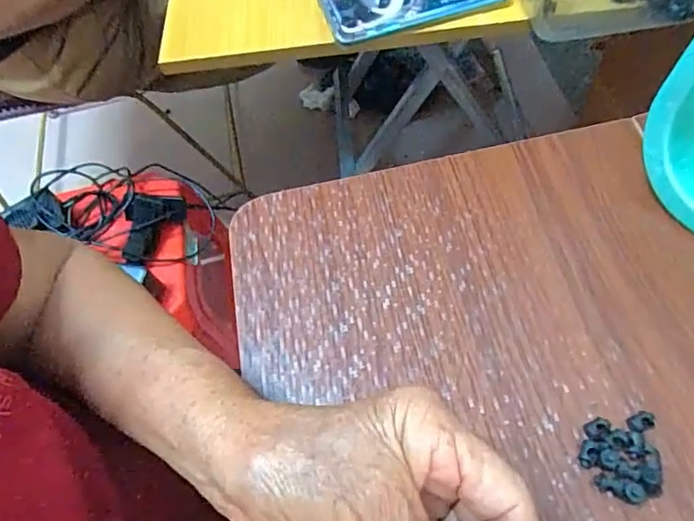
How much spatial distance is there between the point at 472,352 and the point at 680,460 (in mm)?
112

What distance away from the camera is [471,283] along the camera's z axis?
310 mm

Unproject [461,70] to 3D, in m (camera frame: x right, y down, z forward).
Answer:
(0.248, -0.412, 1.105)

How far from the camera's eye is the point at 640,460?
24.8cm

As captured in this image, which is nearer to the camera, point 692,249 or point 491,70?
point 692,249

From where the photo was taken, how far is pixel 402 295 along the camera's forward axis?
31.3cm

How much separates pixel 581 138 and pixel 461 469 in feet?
0.87

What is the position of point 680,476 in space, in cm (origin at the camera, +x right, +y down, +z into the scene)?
(16.3, 10.4, 25.4)

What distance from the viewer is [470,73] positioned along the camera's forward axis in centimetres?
111.2

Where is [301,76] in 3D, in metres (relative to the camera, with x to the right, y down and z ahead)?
(-0.092, -0.383, 1.071)

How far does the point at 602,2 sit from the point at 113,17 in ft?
1.86

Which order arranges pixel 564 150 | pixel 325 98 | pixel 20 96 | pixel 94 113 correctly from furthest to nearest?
pixel 94 113 → pixel 325 98 → pixel 20 96 → pixel 564 150

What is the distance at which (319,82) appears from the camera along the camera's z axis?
3.522 feet

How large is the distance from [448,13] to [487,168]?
201mm

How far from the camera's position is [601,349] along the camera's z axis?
11.39 inches

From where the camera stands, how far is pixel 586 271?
0.31 metres

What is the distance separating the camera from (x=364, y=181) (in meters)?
0.35

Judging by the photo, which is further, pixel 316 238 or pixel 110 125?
pixel 110 125

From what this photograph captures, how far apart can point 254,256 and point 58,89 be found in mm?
514

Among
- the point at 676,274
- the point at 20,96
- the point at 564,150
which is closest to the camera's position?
the point at 676,274

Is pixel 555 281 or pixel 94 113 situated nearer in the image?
pixel 555 281

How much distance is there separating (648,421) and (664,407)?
20 millimetres

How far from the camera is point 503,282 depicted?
1.011 feet
